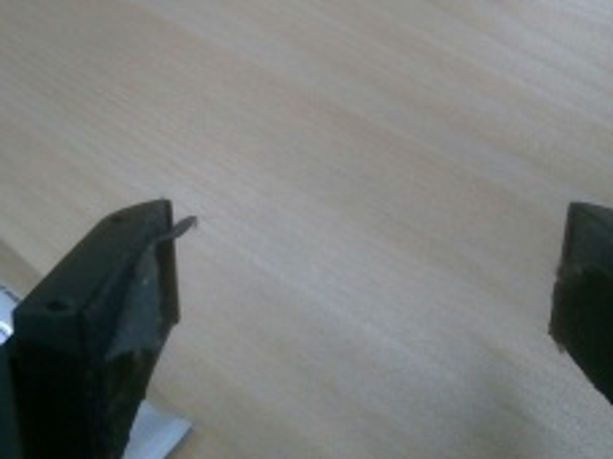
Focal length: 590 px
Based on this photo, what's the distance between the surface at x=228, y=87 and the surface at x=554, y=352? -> approx. 11.3 cm
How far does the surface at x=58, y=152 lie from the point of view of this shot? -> approx. 16.6 cm
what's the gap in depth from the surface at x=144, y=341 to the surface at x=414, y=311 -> approx. 5.3 cm
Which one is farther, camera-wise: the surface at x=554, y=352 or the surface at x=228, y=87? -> the surface at x=228, y=87
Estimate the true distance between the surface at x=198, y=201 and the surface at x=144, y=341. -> approx. 7.4 cm
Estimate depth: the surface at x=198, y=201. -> approx. 15.6 cm
